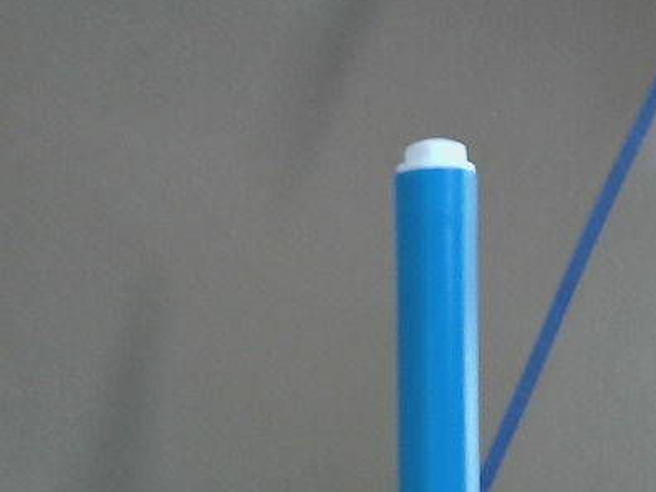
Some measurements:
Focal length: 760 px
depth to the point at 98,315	11.6 in.
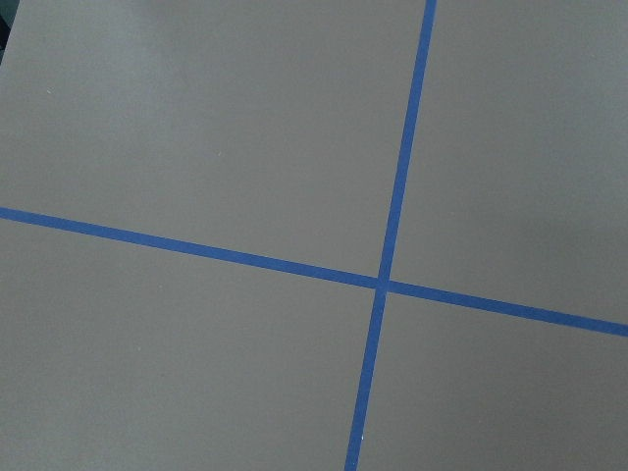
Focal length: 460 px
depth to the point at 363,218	15.8 in.
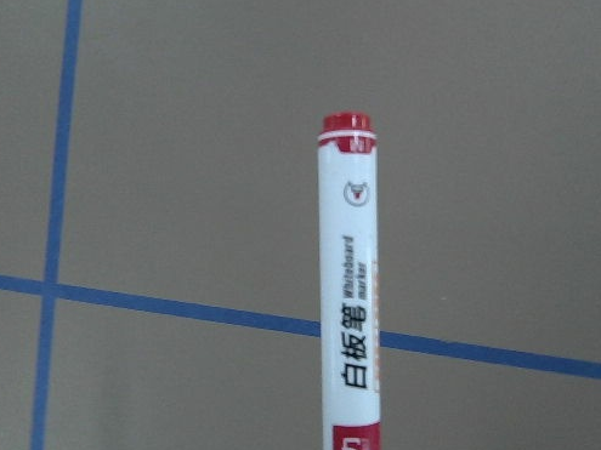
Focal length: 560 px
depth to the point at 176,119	14.8 in.
